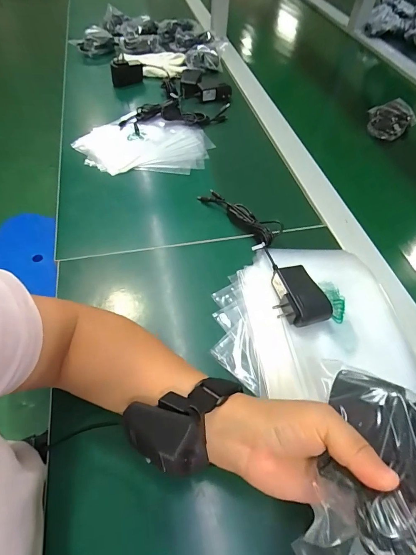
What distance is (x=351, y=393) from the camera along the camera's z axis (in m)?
0.232

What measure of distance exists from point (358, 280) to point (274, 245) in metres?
0.119

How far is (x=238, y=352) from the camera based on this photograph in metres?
0.375

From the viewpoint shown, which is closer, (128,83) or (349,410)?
(349,410)

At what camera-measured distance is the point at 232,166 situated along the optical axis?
2.573ft

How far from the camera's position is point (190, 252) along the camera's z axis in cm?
46.7

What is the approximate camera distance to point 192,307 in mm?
412

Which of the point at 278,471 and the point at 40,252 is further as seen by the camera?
the point at 40,252

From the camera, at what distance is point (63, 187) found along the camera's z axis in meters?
0.508

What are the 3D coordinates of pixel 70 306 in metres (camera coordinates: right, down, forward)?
(-0.131, 0.027, 0.305)

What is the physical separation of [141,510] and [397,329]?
0.327 m

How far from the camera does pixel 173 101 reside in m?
0.675

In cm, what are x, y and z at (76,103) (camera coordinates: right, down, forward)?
(-31.1, -41.2, 76.0)

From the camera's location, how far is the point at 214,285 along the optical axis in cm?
43.0

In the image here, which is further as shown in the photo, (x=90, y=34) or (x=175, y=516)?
(x=90, y=34)

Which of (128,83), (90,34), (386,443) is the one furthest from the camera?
(90,34)

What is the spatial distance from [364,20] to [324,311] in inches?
43.98

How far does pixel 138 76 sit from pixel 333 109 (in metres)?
0.931

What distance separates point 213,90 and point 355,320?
57.0 centimetres

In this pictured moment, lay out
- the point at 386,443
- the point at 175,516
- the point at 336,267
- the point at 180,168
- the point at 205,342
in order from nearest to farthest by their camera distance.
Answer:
the point at 386,443
the point at 175,516
the point at 205,342
the point at 336,267
the point at 180,168

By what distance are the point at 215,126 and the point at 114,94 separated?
0.247m

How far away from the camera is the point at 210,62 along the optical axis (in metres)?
0.785

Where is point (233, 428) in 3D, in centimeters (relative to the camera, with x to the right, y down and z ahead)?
(1.8, 11.0, 23.9)
